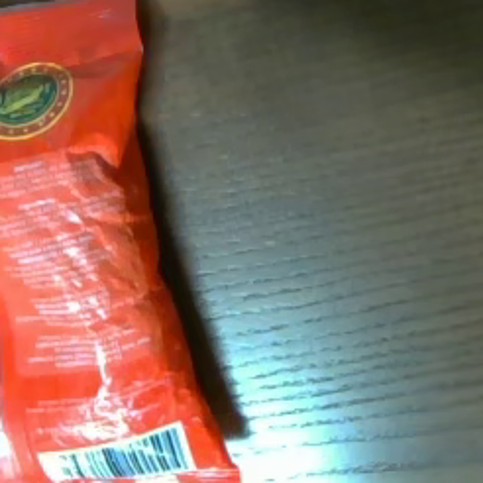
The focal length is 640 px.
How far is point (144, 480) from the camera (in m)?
0.196
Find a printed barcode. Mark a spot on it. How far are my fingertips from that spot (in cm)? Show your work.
Where the fingertips would meet: pixel (283, 447), depth ≈ 9.5 cm
Printed barcode: pixel (148, 454), depth ≈ 19.2 cm
Ahead = object depth − fingertip depth = 19.2 − 9.5 = 9.7 cm
Right of the fingertips ≈ -4.1 cm
Down from the fingertips ≈ 3.8 cm
Total distance = √(ahead² + right² + down²) = √(9.7² + (-4.1)² + 3.8²) = 11.2 cm
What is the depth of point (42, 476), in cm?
19.3
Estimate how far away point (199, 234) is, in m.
0.211
